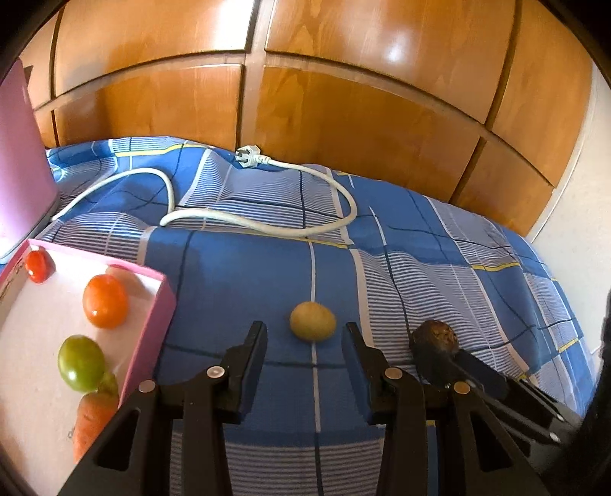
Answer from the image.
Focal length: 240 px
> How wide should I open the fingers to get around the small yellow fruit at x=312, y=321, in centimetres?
~2.9 centimetres.
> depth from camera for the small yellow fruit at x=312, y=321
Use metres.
~0.137 metres.
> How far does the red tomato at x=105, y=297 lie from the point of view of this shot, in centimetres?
~10.0 centimetres.
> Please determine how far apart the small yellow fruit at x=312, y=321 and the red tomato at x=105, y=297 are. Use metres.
~0.127 metres.
